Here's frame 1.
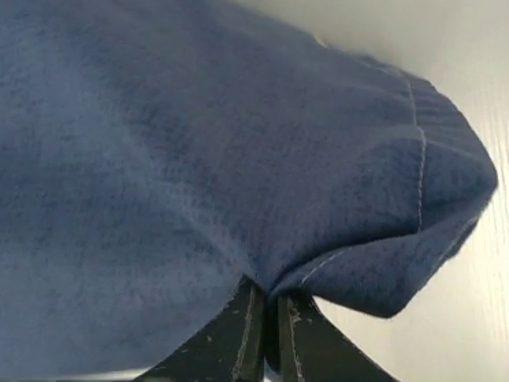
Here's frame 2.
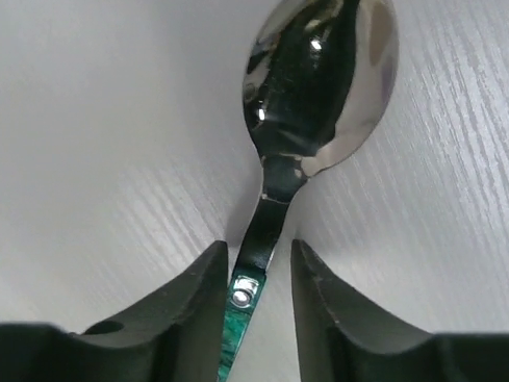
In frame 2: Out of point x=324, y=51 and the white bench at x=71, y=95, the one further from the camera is the white bench at x=71, y=95.
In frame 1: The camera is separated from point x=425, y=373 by 43.5 cm.
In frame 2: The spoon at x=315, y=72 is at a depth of 10.7 cm.
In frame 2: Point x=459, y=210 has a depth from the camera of 13.4 cm.
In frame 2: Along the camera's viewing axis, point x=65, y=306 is 17.8 cm out.
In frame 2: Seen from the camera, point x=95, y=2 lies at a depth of 12.8 cm.
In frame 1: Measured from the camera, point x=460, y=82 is 40.4 cm away.
